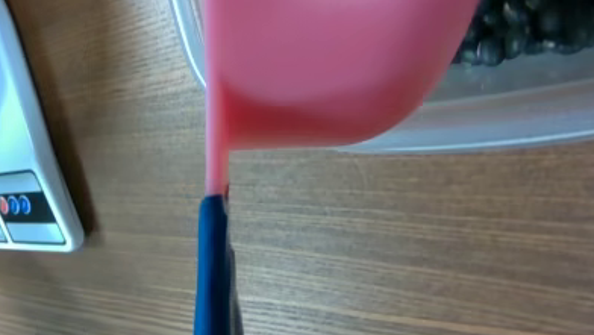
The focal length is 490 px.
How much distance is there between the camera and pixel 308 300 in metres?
0.255

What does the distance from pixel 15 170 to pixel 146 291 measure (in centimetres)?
11.7

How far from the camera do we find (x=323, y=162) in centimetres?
22.8

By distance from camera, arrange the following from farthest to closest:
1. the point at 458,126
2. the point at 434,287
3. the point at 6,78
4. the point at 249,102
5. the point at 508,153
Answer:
the point at 6,78 → the point at 434,287 → the point at 508,153 → the point at 458,126 → the point at 249,102

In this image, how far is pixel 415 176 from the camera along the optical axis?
0.211 m

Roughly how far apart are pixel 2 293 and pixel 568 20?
17.71 inches

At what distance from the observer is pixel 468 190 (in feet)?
0.670

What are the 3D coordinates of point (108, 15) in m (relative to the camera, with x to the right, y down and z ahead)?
(-0.101, -0.082, 0.254)

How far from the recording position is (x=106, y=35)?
259mm

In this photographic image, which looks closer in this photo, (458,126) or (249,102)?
(249,102)

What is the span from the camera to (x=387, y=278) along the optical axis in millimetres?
231

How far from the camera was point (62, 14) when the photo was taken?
0.268m

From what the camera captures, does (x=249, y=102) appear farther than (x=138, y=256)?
No

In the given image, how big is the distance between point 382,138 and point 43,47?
0.785ft

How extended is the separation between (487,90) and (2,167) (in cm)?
29.1

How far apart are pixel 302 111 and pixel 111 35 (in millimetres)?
199

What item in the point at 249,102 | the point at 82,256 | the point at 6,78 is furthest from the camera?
the point at 82,256

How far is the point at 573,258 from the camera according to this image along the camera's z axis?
0.643ft

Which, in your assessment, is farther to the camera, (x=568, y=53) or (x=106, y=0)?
(x=106, y=0)

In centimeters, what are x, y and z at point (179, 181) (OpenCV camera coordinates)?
(-6.6, 0.8, 26.9)

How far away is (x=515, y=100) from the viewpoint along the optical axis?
0.401 ft

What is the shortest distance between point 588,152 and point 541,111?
0.080 meters

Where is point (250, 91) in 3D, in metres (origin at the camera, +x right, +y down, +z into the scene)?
(-0.009, -0.014, 0.094)
